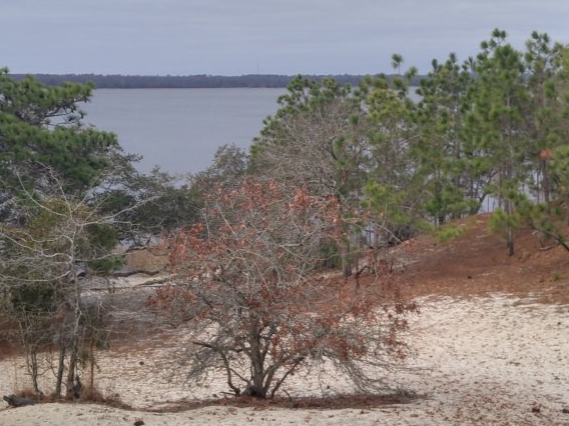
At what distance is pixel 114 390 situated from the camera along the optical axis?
12.2 m

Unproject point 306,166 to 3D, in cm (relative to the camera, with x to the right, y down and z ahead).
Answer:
(49, -109, 2241)

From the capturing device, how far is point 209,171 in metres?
28.9

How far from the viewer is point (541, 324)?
16.0 metres

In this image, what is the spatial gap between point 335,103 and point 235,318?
1738 cm

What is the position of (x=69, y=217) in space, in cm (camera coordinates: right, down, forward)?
(-224, 5, 991)

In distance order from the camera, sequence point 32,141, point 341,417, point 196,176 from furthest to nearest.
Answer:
point 196,176 > point 32,141 > point 341,417

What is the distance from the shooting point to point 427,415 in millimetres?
9644

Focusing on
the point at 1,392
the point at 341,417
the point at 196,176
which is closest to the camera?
the point at 341,417

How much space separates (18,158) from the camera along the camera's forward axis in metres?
19.8

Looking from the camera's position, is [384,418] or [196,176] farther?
[196,176]

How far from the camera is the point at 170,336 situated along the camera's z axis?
16.8 metres

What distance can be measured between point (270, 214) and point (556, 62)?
39.1 feet

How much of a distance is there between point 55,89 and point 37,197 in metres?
5.67

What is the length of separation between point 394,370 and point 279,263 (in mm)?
2701

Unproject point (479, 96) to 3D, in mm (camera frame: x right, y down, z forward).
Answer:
(4025, -2432, 20135)

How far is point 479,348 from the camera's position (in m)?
14.5

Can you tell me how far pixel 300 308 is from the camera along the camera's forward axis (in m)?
9.95

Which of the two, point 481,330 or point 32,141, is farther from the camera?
point 32,141

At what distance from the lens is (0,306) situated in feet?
36.4

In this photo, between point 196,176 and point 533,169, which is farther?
point 196,176

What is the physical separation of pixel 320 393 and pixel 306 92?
19095 mm

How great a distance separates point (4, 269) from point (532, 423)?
6.10 m
